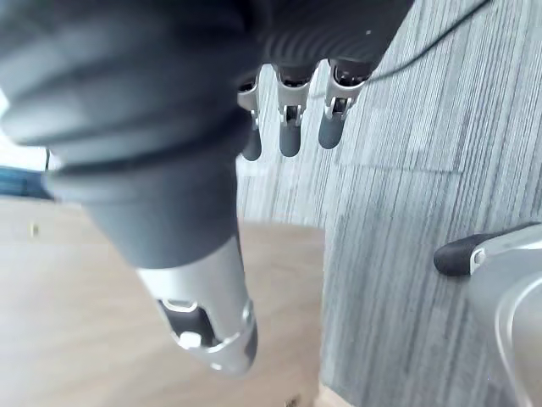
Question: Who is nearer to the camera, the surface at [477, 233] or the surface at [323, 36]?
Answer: The surface at [323, 36]

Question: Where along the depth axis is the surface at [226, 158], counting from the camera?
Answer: 2.4 inches

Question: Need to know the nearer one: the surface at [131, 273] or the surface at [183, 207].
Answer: The surface at [183, 207]

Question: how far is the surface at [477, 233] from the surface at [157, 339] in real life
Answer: 24.0 inches

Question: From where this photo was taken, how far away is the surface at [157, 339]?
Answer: 14.3 inches

